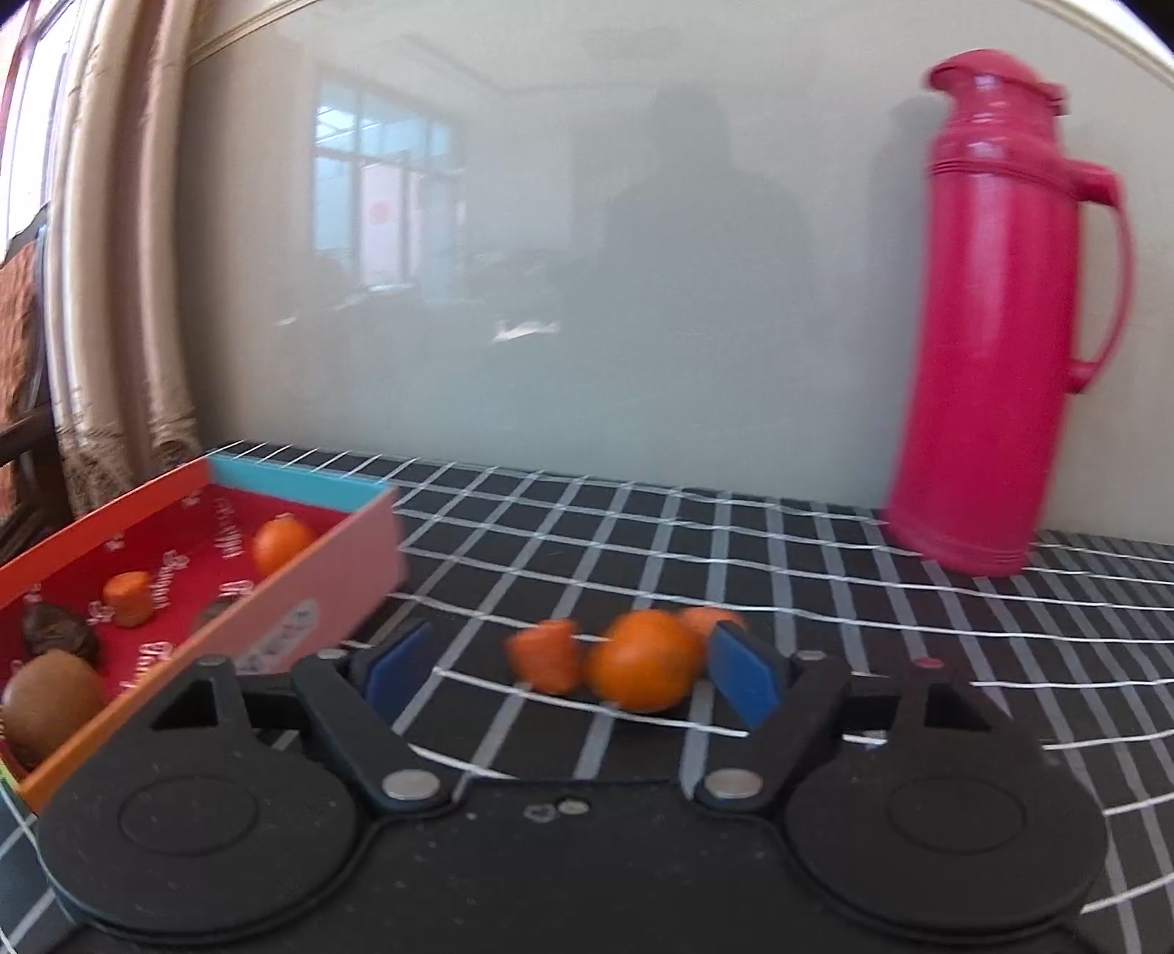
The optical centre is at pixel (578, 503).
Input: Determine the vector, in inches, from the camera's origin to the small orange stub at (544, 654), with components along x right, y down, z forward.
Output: (-0.5, 2.5, 8.6)
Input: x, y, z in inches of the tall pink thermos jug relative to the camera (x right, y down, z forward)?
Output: (10.4, -3.3, 10.2)
